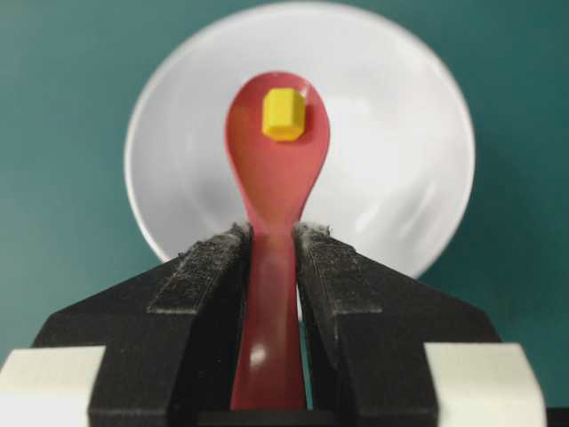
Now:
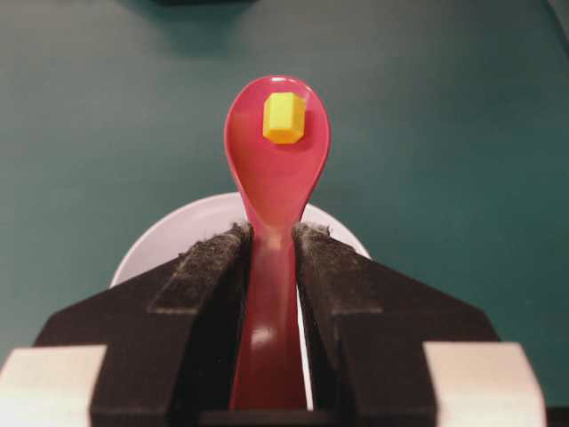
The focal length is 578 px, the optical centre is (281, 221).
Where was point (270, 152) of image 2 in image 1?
moved
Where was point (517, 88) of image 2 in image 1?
out of view
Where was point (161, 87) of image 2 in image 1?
out of view
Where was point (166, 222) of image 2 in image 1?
[191, 53]
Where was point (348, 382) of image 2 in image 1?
on the gripper
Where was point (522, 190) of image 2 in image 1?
out of view
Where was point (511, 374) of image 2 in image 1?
on the gripper
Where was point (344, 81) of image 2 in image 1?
out of view
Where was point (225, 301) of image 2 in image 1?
on the gripper
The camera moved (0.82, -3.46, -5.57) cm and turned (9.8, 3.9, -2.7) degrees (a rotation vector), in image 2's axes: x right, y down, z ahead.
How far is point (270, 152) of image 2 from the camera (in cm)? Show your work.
Same point in image 1: it moved, so can't triangulate
Depth ≈ 17.8 cm
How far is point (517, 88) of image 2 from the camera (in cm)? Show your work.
Same point in image 1: out of view, so can't triangulate
Depth ≈ 49.5 cm
